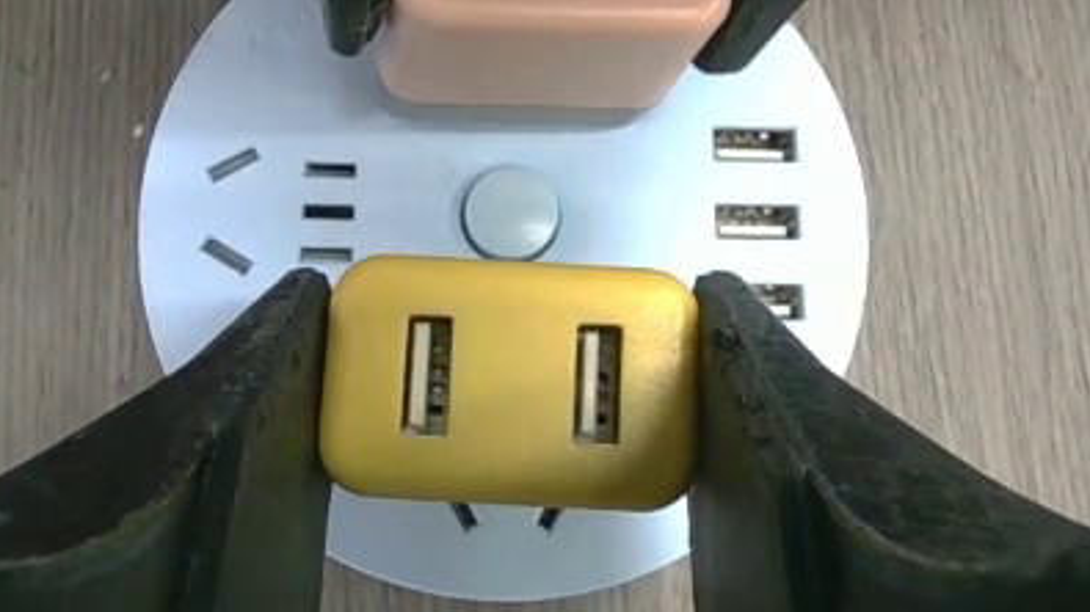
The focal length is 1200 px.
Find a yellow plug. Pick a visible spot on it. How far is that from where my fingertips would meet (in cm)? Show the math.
Where the fingertips would meet: at (500, 302), depth ~ 14.9 cm
Yellow plug: at (509, 365), depth ~ 12.4 cm
Forward = object depth - fingertip depth = 12.4 - 14.9 = -2.5 cm
Right of the fingertips ~ 0.1 cm
Down from the fingertips ~ 0.4 cm
Total distance = sqrt(forward**2 + right**2 + down**2) = sqrt((-2.5)**2 + 0.1**2 + 0.4**2) = 2.5 cm
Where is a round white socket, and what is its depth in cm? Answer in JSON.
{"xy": [321, 177], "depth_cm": 17.3}
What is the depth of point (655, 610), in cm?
19.0
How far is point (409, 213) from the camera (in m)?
0.173
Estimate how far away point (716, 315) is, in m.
0.127
